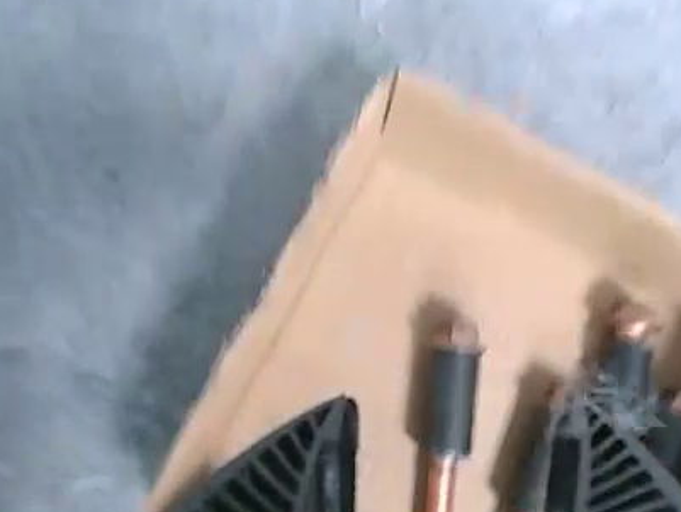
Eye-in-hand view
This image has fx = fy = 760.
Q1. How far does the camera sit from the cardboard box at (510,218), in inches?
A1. Approximately 10.9 in

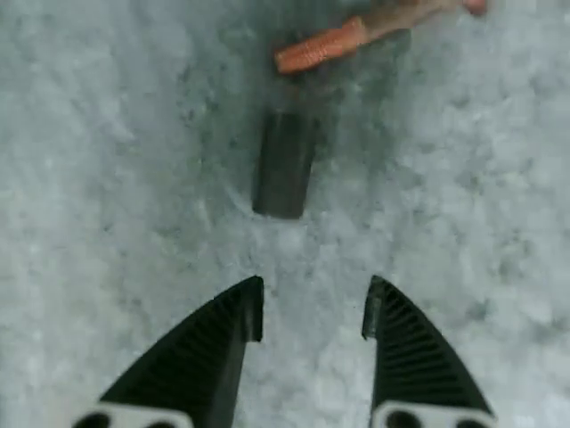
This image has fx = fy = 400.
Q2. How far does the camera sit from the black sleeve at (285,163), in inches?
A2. Approximately 5.1 in

